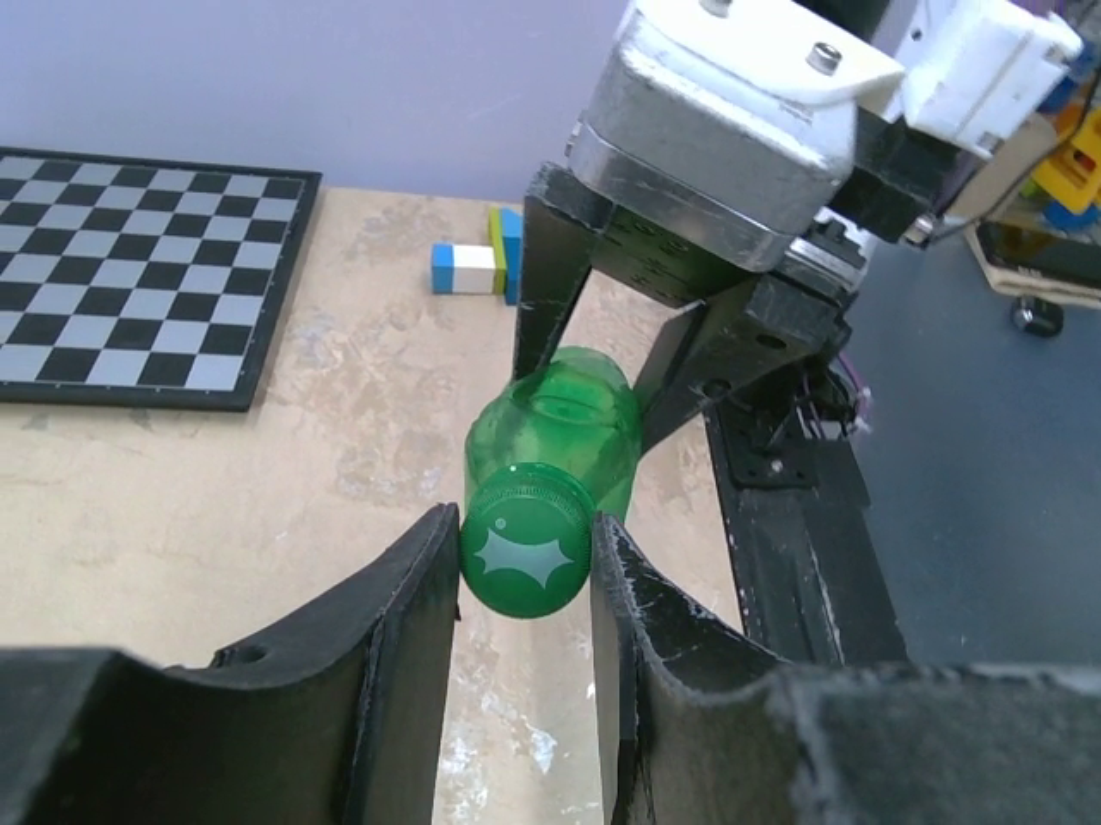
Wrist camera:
1. With two side-by-side cameras at this spot, which would have the smaller pixel offset between views: the green bottle at (556, 446) or the blue-and-white block at (465, 270)?
the blue-and-white block
2. Towing the green cap at (525, 559) and the blue-and-white block at (465, 270) away from the lens together, is the blue-and-white block at (465, 270) the trailing one?
no
